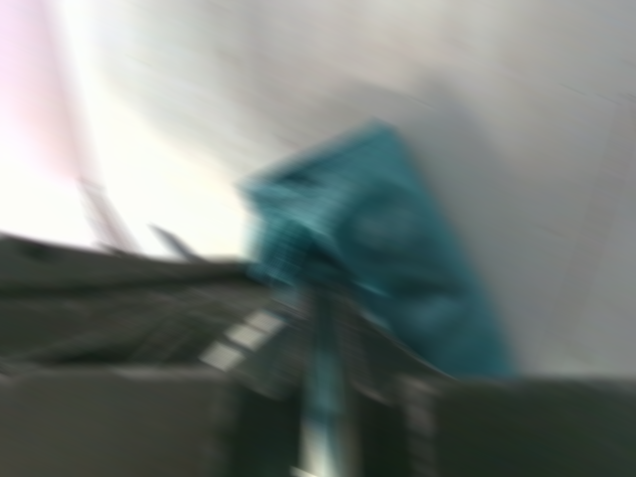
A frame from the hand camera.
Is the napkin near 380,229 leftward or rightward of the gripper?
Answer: Right.
